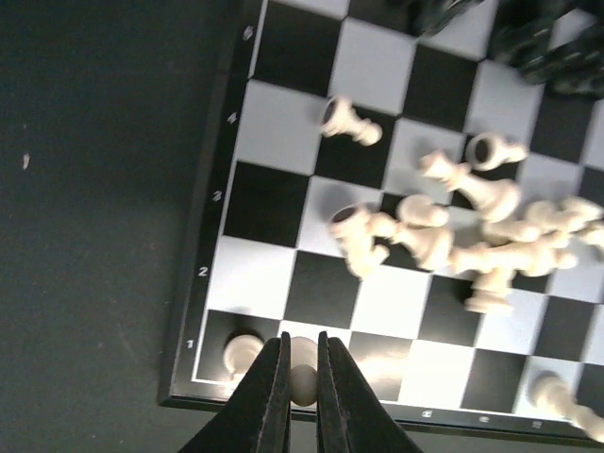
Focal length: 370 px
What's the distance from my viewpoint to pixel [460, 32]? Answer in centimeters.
Around 15.6 centimeters.
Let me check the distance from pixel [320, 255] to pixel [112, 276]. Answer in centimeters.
They're about 9.2 centimeters apart.
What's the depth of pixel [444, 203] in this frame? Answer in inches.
Roughly 6.5 inches from the viewpoint.
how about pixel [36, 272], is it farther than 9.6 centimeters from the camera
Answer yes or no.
yes
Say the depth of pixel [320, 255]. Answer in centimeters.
It's about 15.9 centimeters away.
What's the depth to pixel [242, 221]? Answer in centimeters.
15.2 centimeters, roughly.
